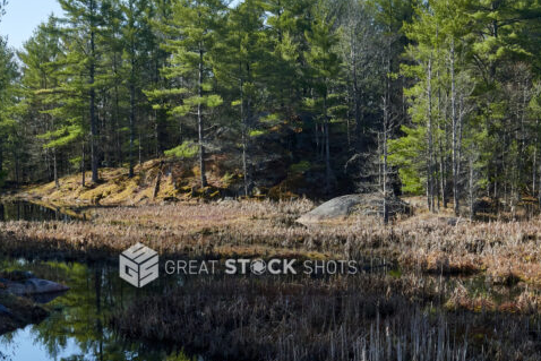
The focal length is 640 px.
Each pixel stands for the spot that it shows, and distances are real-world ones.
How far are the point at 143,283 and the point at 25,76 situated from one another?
4225cm

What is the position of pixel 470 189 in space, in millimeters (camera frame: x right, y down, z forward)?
(8738, 483, 28242)

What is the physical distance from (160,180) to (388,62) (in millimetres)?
17441

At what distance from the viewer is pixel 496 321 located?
36.6 ft

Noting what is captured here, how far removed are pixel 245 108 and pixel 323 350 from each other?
32.5m

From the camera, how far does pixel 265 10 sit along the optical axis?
150ft

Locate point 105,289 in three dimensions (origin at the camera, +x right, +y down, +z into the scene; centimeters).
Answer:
(-460, 306, 1753)

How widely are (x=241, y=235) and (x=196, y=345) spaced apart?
1267cm

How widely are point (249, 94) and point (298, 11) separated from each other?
797 centimetres

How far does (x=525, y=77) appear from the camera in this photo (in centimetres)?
3078

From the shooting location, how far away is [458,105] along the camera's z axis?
1237 inches

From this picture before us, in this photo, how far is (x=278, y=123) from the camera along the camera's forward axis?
4935 centimetres

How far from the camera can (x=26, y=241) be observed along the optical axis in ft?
78.2

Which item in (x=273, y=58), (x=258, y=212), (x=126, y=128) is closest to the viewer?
(x=258, y=212)

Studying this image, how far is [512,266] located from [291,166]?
95.0 ft

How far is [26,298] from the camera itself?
15.3 m

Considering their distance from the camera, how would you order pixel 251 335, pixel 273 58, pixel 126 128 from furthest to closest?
pixel 126 128 → pixel 273 58 → pixel 251 335

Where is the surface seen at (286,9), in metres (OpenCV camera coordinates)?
(1.10, -11.46, 45.69)

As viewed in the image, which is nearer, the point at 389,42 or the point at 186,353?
the point at 186,353

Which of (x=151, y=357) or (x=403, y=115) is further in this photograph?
(x=403, y=115)

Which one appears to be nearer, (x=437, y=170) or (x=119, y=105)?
(x=437, y=170)

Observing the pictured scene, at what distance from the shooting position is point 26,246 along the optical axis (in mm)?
23501

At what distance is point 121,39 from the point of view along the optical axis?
48264mm
